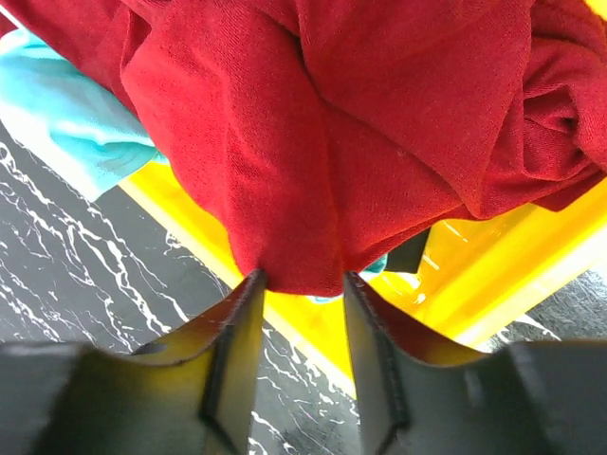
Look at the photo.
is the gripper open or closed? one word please open
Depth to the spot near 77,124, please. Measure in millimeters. 206 mm
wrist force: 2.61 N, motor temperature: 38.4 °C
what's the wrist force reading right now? 2.61 N
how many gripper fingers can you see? two fingers
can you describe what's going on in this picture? a gripper with two dark fingers is reaching toward a heap of red fabric in a yellow container. some light turquoise fabric hangs over the container's edge on the left. underneath it all is a dark surface with white marble-like veins.
